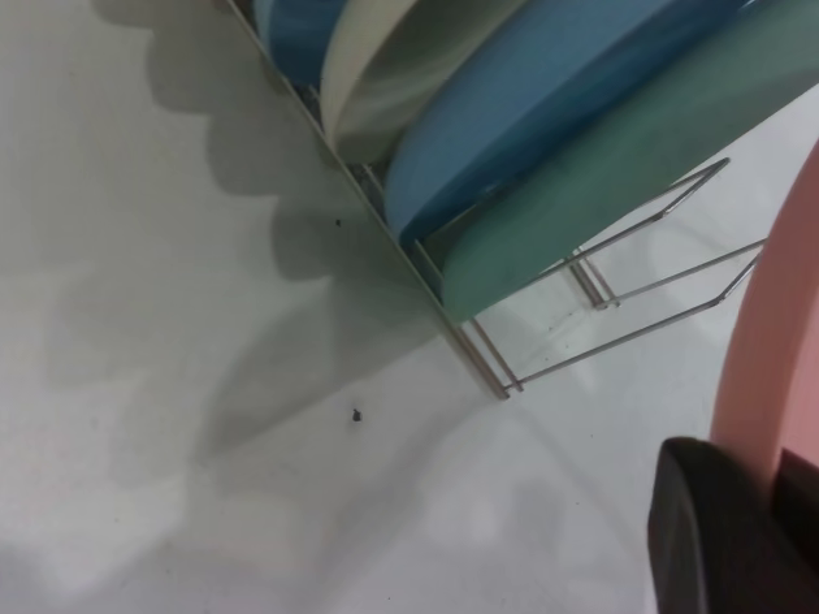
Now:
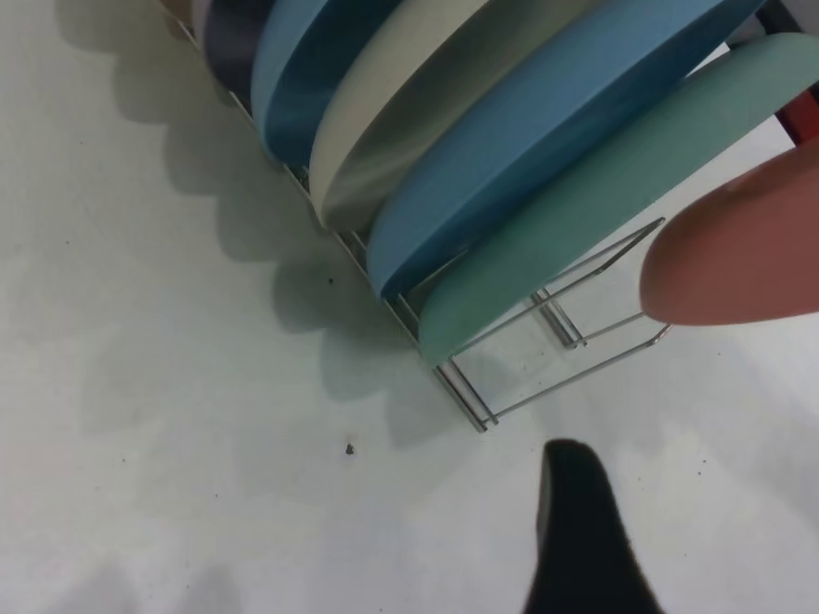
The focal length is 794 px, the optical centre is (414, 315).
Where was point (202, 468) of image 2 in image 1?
[184, 434]
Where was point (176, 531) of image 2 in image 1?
[152, 506]
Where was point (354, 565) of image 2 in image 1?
[357, 547]
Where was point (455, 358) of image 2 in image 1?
[478, 316]
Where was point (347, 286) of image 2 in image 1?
[357, 230]
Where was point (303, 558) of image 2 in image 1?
[299, 539]
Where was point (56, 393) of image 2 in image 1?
[12, 341]
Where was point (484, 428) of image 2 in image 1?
[506, 395]
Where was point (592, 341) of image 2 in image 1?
[626, 301]
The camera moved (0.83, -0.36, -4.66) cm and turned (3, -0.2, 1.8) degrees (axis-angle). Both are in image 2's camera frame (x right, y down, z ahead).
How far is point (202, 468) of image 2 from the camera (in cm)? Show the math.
Match in image 1: (184, 434)
Lens distortion: small
With the camera's turn undone = (184, 434) rotated by (-3, 0.2, -1.8) degrees = (189, 484)
Shift in y = 484 − 468 = 16 px
Pixels from centre = 484 − 315 = 169 px
Depth = (focal length × move down − pixels from centre × move ahead) ÷ shift = (794 × (-0.36) − 169 × (-4.66)) ÷ 16 = (-285.84 − (-787.54)) ÷ 16 = 501.7 ÷ 16 = 31.4 cm
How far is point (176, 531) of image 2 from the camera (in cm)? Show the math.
Match in image 1: (152, 506)
Lens distortion: small
With the camera's turn undone = (152, 506) rotated by (-3, 0.2, -1.8) degrees = (158, 559)
Shift in y = 559 − 531 = 28 px
Pixels from centre = 559 − 315 = 244 px
Depth = (focal length × move down − pixels from centre × move ahead) ÷ shift = (794 × (-0.36) − 244 × (-4.66)) ÷ 28 = (-285.84 − (-1137.04)) ÷ 28 = 851.2 ÷ 28 = 30.4 cm
